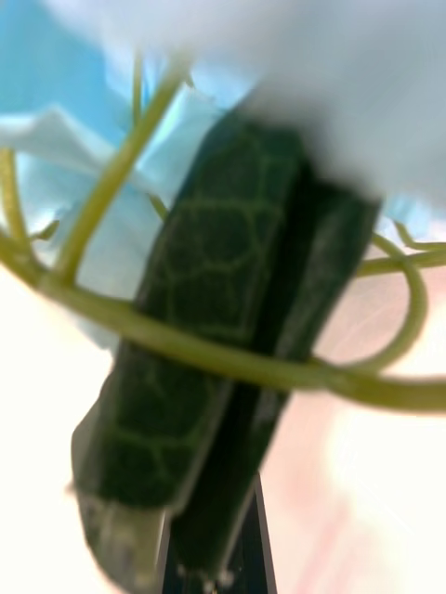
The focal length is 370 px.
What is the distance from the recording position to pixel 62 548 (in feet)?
0.501

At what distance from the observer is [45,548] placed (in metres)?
0.154

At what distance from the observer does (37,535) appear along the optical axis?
5.99 inches

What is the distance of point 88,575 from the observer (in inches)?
6.10
